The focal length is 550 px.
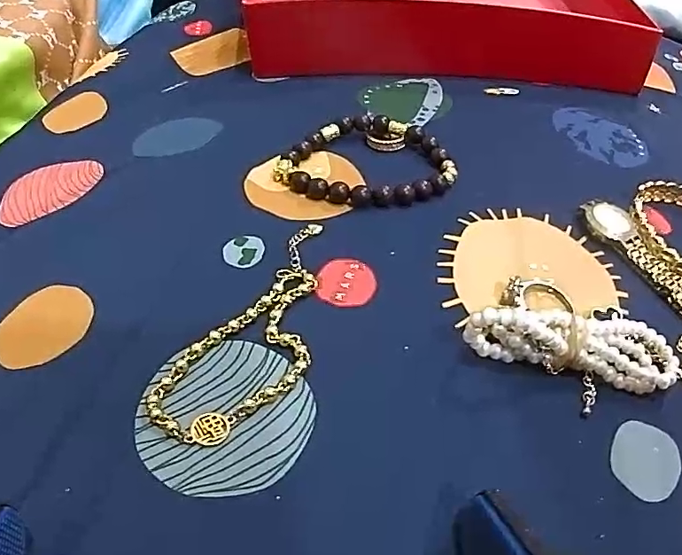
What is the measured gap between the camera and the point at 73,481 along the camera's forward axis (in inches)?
4.54

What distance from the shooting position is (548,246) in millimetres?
186

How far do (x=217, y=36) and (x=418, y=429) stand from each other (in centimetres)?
27.9

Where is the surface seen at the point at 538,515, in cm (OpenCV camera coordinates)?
(5.0, 5.4, 11.6)

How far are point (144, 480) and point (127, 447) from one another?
0.44 inches

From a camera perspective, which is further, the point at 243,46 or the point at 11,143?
the point at 243,46

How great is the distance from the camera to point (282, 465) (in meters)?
0.124

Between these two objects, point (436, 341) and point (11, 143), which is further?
point (11, 143)

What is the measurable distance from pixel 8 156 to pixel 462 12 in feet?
0.794

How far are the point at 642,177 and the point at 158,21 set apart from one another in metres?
0.365

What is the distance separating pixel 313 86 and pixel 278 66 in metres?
0.025

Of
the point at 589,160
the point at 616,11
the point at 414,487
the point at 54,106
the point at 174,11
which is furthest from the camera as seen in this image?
the point at 174,11

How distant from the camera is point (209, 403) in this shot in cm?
13.5

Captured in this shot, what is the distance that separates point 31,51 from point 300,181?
0.213m

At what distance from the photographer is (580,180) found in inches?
8.58

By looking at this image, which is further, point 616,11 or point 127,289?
point 616,11

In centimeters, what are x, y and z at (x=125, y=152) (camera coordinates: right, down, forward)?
(-9.5, -5.9, 22.8)

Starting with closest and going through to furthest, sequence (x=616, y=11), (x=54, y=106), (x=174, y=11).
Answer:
(x=54, y=106) < (x=616, y=11) < (x=174, y=11)

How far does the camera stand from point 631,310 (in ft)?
0.544

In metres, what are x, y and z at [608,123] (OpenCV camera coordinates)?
(0.143, -0.083, 0.256)

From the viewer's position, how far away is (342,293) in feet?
0.543

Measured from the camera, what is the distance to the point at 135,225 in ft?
0.614

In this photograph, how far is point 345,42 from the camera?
26.8cm
